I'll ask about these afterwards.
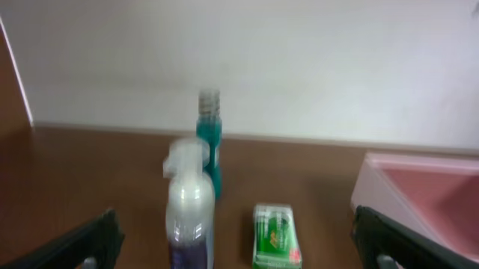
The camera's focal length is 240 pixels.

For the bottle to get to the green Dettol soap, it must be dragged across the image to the right.
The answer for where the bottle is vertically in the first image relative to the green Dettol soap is up.
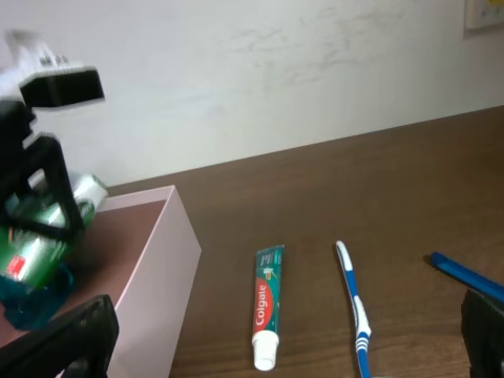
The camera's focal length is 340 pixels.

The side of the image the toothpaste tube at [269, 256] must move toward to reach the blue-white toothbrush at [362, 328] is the right.
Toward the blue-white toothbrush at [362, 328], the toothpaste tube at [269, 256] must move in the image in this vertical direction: down.
